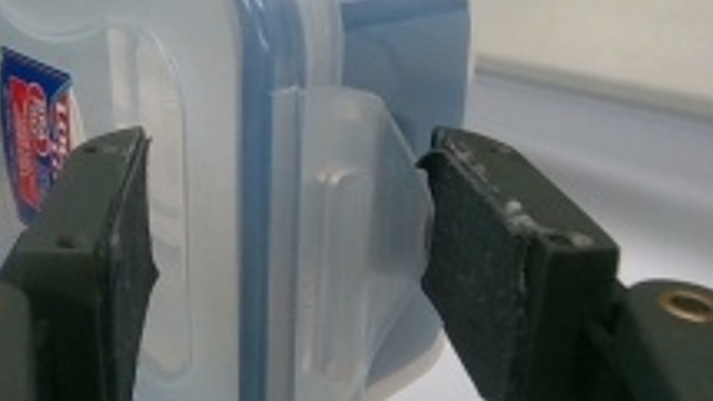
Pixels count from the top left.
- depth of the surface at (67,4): 114 millimeters
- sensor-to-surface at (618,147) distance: 251 millimeters
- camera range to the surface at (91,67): 113 millimeters
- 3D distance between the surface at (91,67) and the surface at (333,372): 62 millimeters
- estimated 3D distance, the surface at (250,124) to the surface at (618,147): 194 millimeters
